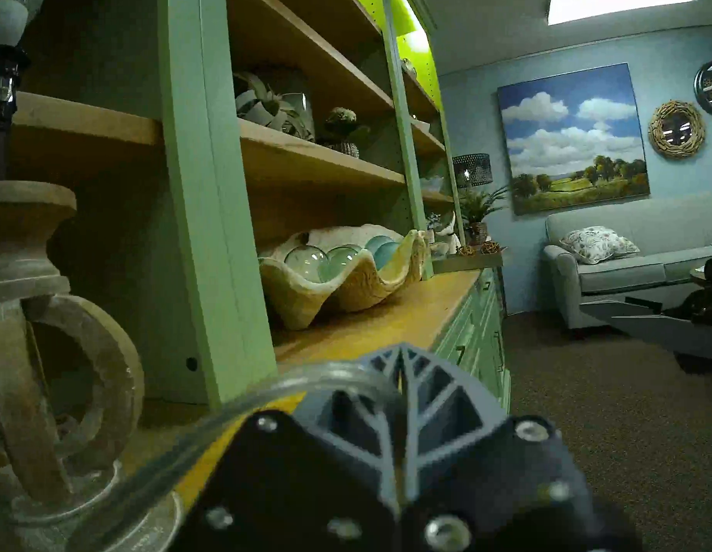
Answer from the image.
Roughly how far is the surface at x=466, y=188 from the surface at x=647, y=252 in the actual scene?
1.57 meters.
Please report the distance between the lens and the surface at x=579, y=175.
2.95 meters.
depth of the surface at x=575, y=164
2.95 meters.
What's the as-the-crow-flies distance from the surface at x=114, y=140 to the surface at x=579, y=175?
3.46 meters.
